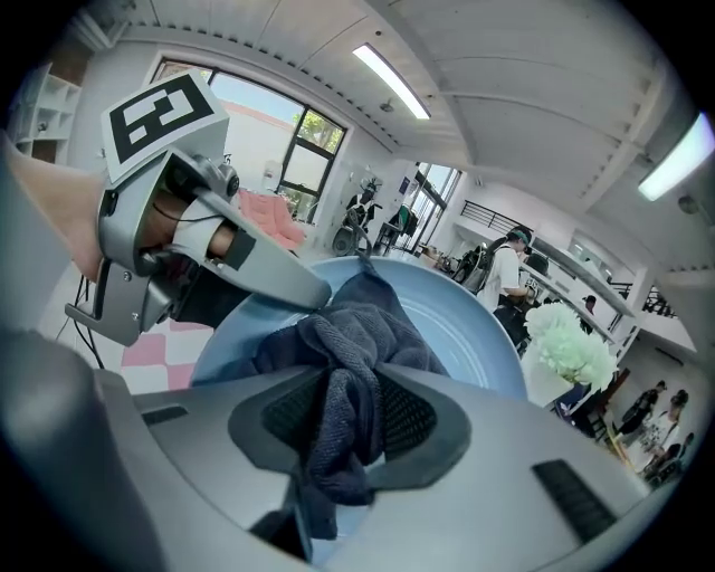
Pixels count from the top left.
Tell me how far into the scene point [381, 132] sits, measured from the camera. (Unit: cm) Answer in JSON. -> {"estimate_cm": 282.9}
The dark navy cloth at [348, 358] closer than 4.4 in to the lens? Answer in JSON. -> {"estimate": true}
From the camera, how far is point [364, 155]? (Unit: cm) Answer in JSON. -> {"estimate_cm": 301.2}
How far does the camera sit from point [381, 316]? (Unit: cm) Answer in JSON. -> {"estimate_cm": 10.8}
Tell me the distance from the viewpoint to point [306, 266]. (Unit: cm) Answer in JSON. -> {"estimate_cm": 10.7}
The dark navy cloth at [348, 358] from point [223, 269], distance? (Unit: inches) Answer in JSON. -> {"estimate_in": 3.1}
